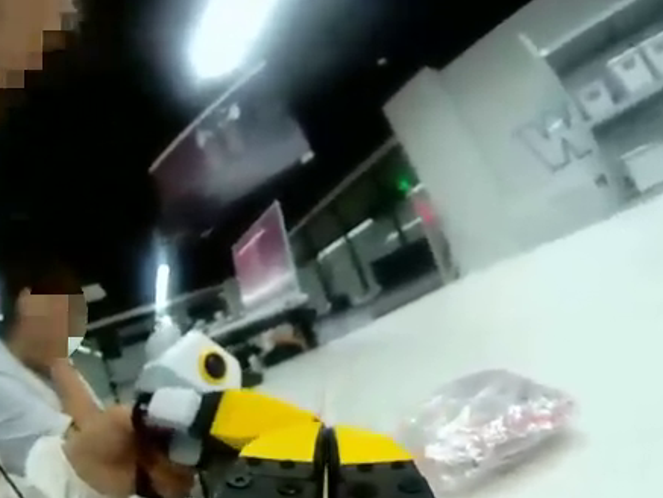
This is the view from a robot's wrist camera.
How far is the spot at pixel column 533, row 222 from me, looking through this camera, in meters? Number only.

2.46

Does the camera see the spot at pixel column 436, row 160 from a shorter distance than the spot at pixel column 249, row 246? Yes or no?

No.

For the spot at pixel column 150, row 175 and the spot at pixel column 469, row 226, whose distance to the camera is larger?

spot at pixel column 469, row 226

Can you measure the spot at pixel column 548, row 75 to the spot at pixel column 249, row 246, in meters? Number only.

2.88

